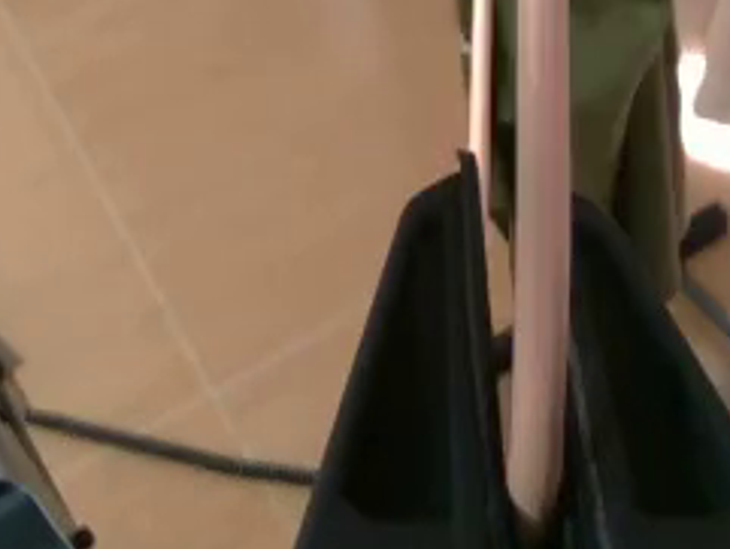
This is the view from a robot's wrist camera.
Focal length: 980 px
Question: distance from camera to the point at (416, 150) in feet? Just the number.
Answer: 4.7

Question: Compute the depth of the point at (22, 344) in camera coordinates. Use feet. Just the number.
Answer: 4.6

Question: Which of the point at (289, 43) and the point at (165, 310) is at the front, depth-wise?
Answer: point at (165, 310)

Question: What's the depth of the point at (189, 150) in this frame in feet? Just the number.
Answer: 5.0

Question: Find the depth of the point at (243, 1). Use feet. Just the number.
Answer: 5.5

